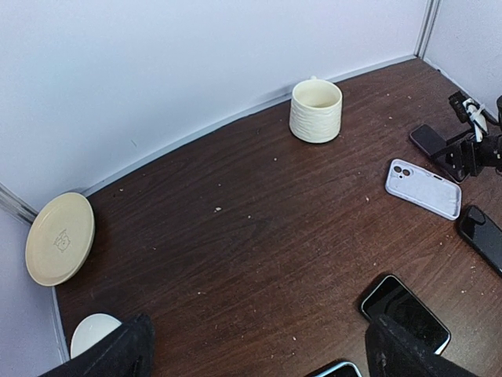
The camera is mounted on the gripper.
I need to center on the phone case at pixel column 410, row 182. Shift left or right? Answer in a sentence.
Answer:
Compared with the jaws, the phone case at pixel column 410, row 182 is off to the right.
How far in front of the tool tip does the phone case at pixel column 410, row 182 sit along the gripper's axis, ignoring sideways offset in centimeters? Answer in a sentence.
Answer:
The remaining forward travel before the fingers are even with the phone case at pixel column 410, row 182 is 33.5 cm.
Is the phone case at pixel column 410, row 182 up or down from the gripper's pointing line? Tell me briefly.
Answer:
The gripper should go down.
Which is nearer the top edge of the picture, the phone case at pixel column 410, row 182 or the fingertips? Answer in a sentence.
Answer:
The phone case at pixel column 410, row 182 is closer to the top edge than the fingertips.
